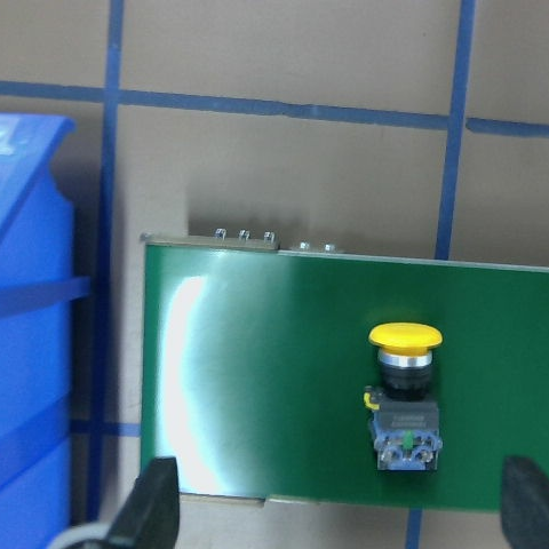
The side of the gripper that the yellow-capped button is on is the right.
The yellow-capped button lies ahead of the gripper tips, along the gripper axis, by 14.4 centimetres.
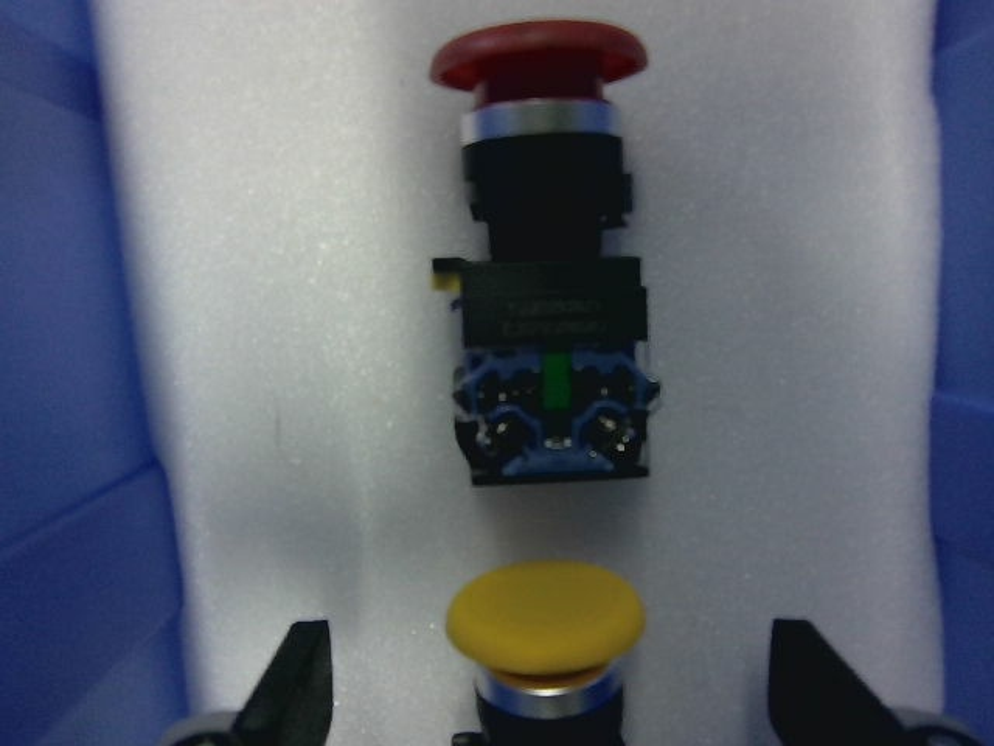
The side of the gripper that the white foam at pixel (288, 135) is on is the left.
